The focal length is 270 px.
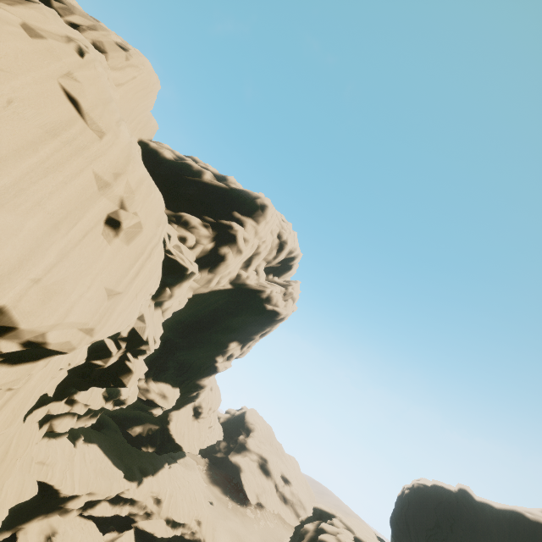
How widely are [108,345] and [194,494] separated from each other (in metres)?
42.7

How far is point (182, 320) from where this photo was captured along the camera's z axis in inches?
1341

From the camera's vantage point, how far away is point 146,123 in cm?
2766

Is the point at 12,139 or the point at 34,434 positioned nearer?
the point at 12,139

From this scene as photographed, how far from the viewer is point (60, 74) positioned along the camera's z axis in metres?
9.21

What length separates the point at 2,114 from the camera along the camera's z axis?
24.5 feet

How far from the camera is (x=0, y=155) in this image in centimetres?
743

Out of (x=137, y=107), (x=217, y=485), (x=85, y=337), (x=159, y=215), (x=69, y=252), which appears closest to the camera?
(x=69, y=252)

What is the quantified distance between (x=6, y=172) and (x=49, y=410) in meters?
18.7

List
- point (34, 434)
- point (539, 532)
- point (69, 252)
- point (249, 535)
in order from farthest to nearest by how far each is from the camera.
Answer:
point (249, 535)
point (539, 532)
point (34, 434)
point (69, 252)

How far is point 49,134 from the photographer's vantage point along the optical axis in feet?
28.6

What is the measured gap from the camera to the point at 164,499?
38.2m

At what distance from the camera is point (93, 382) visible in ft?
59.4

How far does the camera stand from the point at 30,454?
22.4 m

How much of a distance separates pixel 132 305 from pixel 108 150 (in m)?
6.60

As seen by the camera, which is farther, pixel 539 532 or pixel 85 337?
pixel 539 532

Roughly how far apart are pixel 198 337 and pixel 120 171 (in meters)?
28.4

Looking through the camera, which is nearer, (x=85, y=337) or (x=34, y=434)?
(x=85, y=337)

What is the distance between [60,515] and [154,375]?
46.9ft

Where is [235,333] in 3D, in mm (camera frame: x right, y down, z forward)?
(-5200, 8994, 39156)

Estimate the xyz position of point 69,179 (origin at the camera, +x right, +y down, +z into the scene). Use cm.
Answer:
(-693, -314, 934)

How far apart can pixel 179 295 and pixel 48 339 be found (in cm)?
1333

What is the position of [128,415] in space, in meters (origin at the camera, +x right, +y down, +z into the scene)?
(-20.68, 20.93, 39.28)
